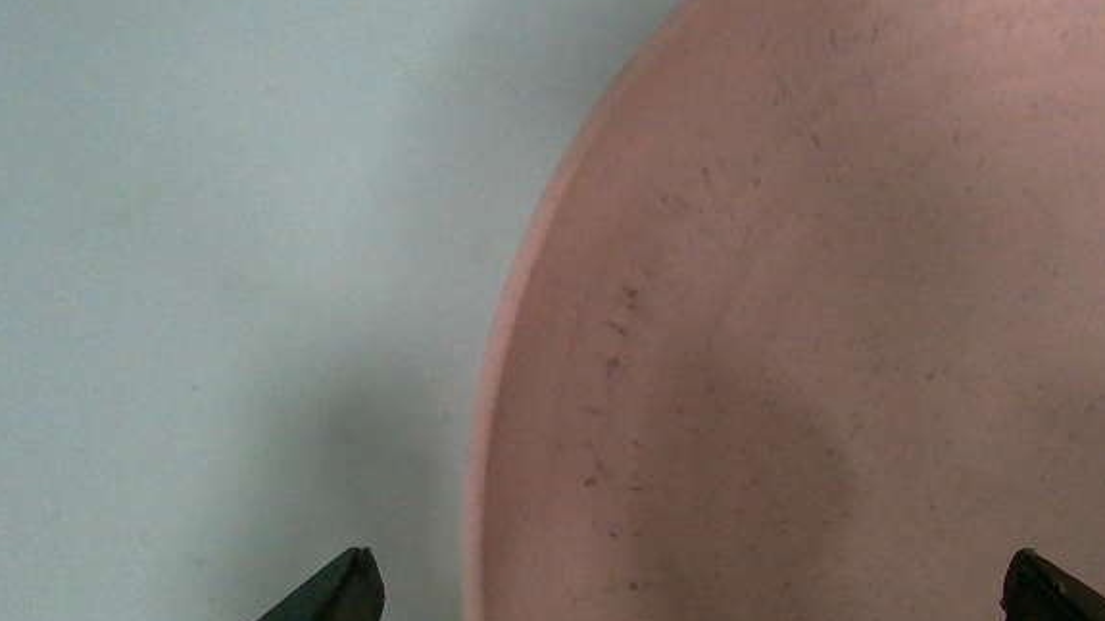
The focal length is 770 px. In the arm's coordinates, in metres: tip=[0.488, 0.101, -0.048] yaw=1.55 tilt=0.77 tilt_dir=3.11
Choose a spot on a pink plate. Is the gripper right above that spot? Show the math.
Pink plate: pixel (861, 320)
Where the gripper would land: (661, 559)
Offset right in the picture ≈ 0.035 m
Offset up in the picture ≈ 0.042 m
Picture right, in the arm's axes = (cos(yaw), sin(yaw)) = (cos(1.55), sin(1.55)) = (0.021, 1.000)
Picture up, in the arm's axes = (-sin(yaw), cos(yaw)) = (-1.000, 0.021)
Move = offset right * picture right + offset up * picture up = 0.035 * (0.021, 1.000) + 0.042 * (-1.000, 0.021) = (-0.041, 0.036) m
Target = tip + move = (0.488, 0.101) + (-0.041, 0.036) = (0.447, 0.137) m
Length of the move = sqrt((-0.041)^2 + 0.036^2) = 0.055 m
Lined up (within 0.02 m)? 0.055 >= 0.02, so no
